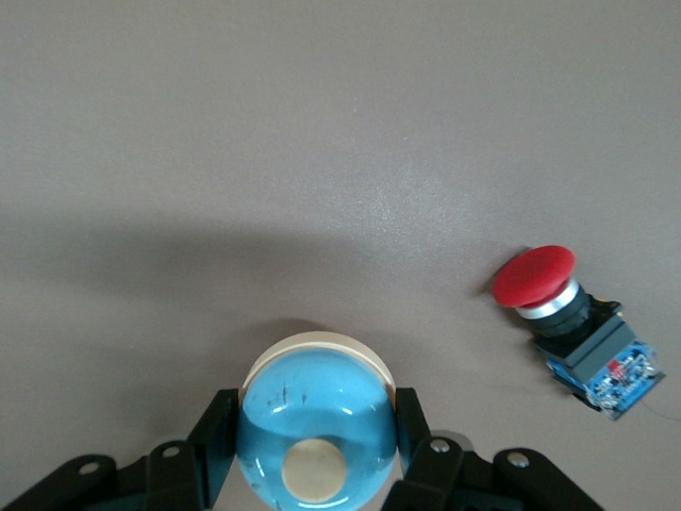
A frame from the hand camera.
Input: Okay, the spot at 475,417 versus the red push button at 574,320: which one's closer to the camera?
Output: the red push button at 574,320
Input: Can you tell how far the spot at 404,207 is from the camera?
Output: 0.194 m
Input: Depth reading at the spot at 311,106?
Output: 0.188 m
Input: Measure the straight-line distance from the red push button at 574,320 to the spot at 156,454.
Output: 0.164 m
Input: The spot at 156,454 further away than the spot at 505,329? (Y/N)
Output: N
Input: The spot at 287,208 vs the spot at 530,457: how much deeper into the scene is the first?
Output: 0.086 m
